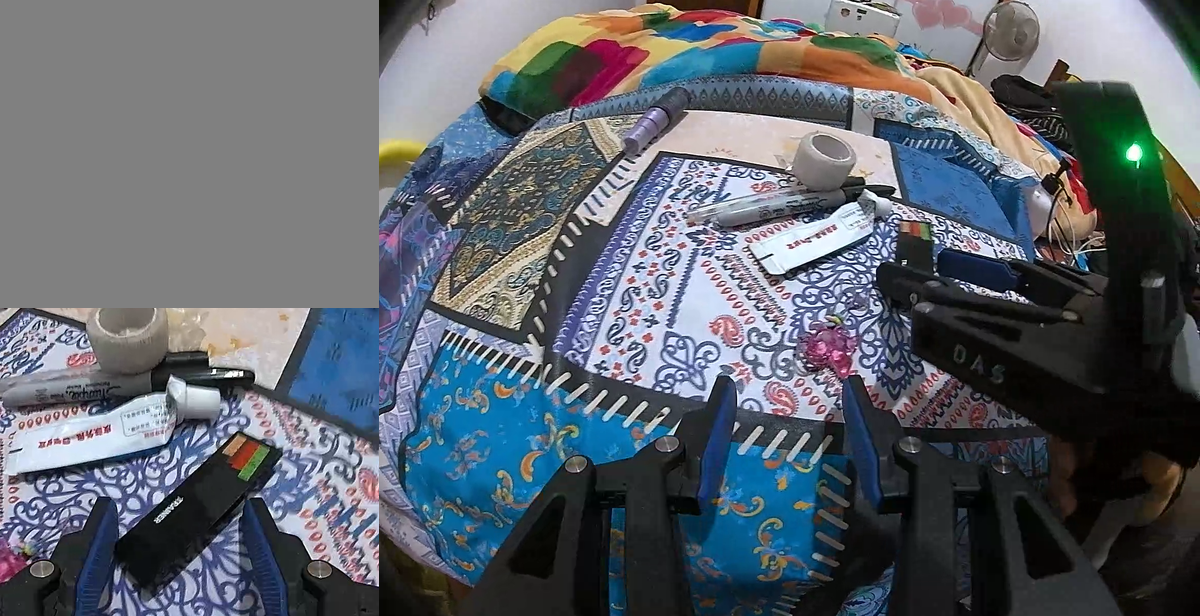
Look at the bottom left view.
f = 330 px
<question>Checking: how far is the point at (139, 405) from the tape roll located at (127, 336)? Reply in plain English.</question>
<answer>Roughly 3.2 cm.</answer>
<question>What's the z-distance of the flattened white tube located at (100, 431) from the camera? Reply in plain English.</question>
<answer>14.2 cm, roughly.</answer>
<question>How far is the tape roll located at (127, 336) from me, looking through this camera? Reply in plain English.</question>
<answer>Depth: 12.7 cm.</answer>
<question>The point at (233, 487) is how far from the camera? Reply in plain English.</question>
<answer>Looks like 12.6 cm.</answer>
